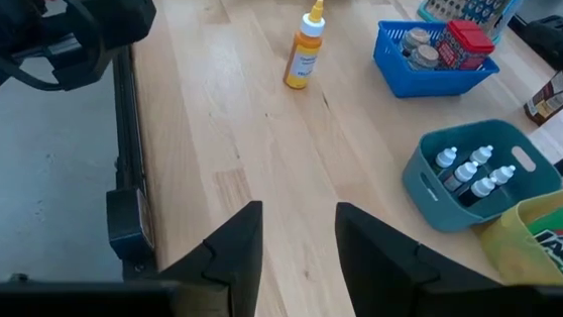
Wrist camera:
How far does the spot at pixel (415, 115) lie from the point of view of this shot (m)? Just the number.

0.467

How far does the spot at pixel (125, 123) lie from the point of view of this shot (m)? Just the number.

0.361

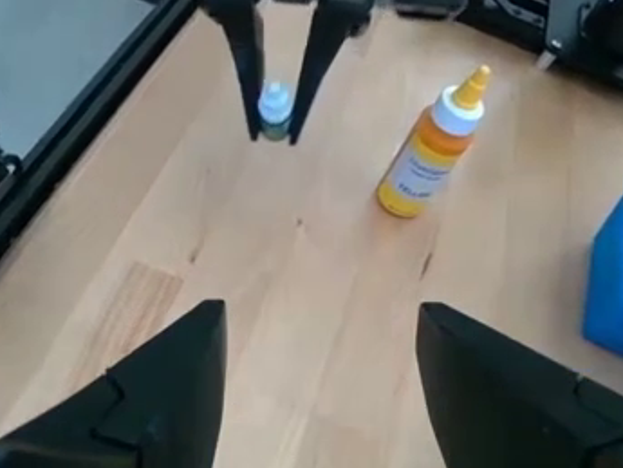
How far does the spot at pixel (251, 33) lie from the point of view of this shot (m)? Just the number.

0.302

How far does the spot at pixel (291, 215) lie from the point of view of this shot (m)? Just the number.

0.385

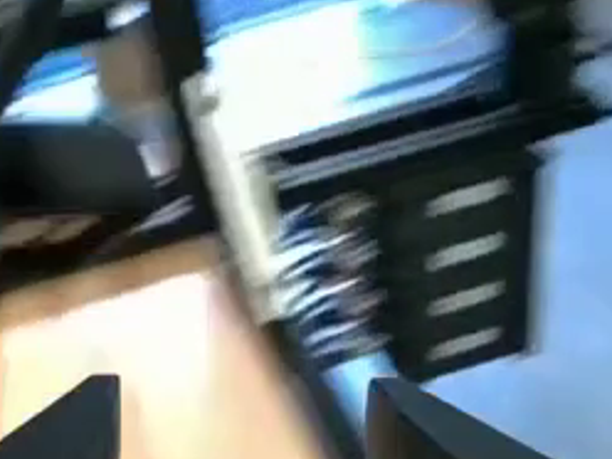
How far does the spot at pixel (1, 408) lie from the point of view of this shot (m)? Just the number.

0.417

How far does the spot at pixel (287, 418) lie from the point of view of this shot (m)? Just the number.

0.394

